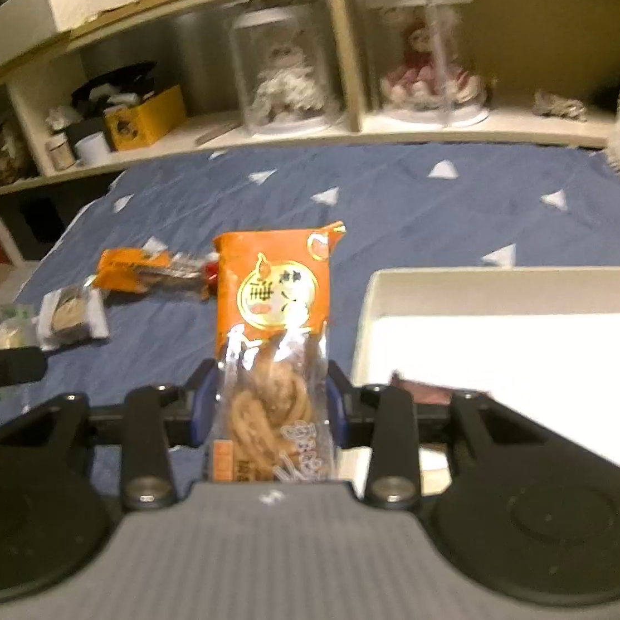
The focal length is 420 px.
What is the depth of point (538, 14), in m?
0.577
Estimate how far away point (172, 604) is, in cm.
3.5
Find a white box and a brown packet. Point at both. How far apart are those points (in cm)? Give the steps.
White box: pixel (59, 2), depth ≈ 55.2 cm
Brown packet: pixel (269, 430), depth ≈ 12.1 cm
Offset across the image ≈ 65.4 cm
Depth offset = 55.2 - 12.1 = 43.1 cm
Total distance = √(offset across the image² + depth offset²) = √(65.4² + 43.1²) = 78.3 cm
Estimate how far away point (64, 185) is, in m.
0.887
